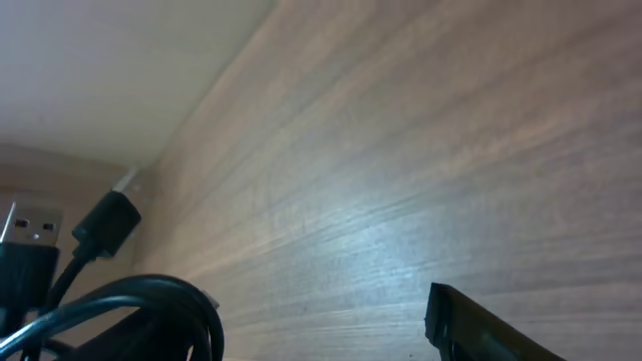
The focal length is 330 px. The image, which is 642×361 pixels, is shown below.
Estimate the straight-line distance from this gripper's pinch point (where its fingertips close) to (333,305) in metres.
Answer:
0.22

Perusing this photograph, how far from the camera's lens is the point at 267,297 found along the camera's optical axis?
37.4 centimetres

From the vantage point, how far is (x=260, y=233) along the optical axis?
414 millimetres

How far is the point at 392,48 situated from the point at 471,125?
120 millimetres

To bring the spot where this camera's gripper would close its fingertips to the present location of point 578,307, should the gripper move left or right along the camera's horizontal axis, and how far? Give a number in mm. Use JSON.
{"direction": "right", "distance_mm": 136}

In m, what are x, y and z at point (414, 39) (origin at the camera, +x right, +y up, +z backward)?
(0.087, 0.125, -0.288)

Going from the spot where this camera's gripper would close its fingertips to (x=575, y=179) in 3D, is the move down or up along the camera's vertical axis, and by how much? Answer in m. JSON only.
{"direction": "up", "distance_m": 0.035}

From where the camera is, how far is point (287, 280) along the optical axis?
1.155 ft

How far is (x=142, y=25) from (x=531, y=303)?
0.64 m

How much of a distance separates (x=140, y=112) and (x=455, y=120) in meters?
0.71

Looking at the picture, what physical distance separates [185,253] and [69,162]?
52.7cm

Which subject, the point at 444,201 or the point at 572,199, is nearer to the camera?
the point at 572,199

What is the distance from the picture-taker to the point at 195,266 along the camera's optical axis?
0.54 meters

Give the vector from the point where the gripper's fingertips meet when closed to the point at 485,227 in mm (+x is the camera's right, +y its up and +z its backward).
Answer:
(110, 4, -117)

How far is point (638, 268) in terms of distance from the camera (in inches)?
6.11

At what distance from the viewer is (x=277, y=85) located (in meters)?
0.46

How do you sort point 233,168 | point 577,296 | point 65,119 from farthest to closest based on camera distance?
point 65,119 → point 233,168 → point 577,296

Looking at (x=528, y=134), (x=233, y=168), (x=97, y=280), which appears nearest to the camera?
(x=528, y=134)

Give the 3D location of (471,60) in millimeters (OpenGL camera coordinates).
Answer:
(116, 89, -242)

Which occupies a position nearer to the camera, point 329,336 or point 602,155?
point 602,155

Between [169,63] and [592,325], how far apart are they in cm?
68.6

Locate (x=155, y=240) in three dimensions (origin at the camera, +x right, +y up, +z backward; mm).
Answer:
(-369, -138, -740)

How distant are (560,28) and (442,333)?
21.4cm

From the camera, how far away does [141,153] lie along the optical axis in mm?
879

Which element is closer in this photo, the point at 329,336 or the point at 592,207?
the point at 592,207

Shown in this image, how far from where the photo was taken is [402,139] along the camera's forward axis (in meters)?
0.28

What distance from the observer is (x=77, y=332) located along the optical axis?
75.7cm
